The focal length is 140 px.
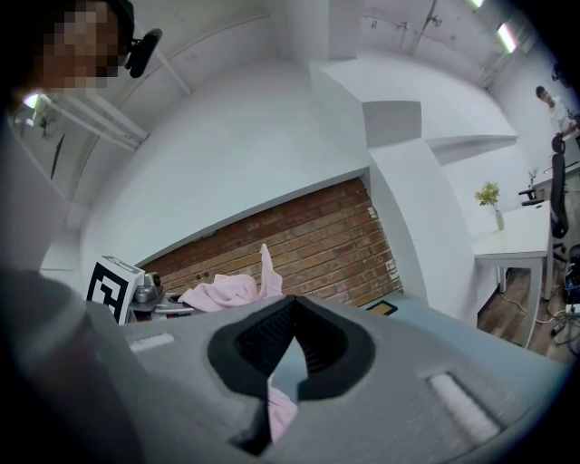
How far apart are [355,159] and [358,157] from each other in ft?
0.067

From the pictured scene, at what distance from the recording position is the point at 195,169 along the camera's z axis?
708mm

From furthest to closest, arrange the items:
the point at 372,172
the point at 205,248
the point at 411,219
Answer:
the point at 205,248
the point at 372,172
the point at 411,219

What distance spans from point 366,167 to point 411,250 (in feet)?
1.462

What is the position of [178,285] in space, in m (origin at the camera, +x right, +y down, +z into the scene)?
(-0.798, 0.400, 0.761)

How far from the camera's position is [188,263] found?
2.534 ft

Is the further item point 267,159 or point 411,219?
point 267,159

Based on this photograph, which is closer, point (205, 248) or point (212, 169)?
point (212, 169)

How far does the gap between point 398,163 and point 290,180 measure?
1.727 feet

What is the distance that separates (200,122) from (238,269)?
43.91 inches

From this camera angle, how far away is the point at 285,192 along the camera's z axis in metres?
0.619

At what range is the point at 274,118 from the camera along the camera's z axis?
69.6cm

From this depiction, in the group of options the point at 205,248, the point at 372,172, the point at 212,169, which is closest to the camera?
the point at 372,172

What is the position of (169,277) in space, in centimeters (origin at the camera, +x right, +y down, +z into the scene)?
(-90.1, 36.5, 77.6)

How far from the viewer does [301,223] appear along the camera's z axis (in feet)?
2.397

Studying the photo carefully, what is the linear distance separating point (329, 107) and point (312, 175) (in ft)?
1.576

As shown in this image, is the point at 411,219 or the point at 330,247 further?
the point at 330,247

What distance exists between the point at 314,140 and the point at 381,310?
35.42 inches

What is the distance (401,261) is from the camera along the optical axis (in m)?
0.578

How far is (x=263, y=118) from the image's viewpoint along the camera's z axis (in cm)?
70.5

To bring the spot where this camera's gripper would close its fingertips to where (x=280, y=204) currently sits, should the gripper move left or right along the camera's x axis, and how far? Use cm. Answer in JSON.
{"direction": "left", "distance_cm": 6.2}

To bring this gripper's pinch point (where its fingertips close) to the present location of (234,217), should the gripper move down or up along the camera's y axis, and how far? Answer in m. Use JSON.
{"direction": "up", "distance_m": 0.108}

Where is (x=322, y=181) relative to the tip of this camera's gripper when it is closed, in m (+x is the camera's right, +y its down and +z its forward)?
(0.145, -0.271, 0.511)

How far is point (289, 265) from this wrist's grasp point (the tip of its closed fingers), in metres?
0.617

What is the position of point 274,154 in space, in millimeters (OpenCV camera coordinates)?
(-96, -380, 656)

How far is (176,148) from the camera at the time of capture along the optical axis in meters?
0.773

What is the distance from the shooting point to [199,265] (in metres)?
0.761
